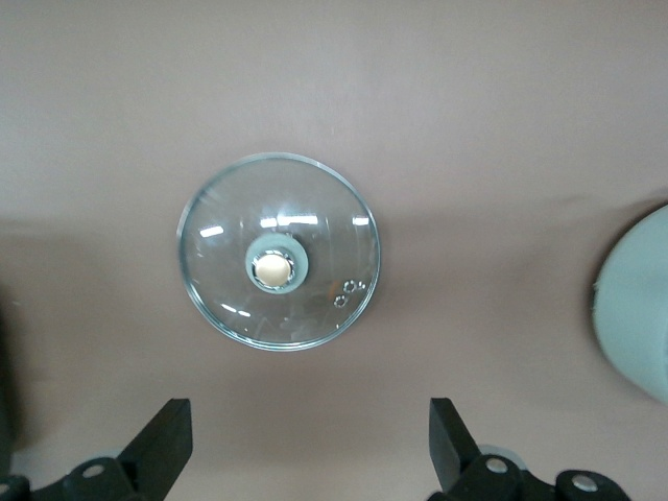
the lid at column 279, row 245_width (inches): 9.3
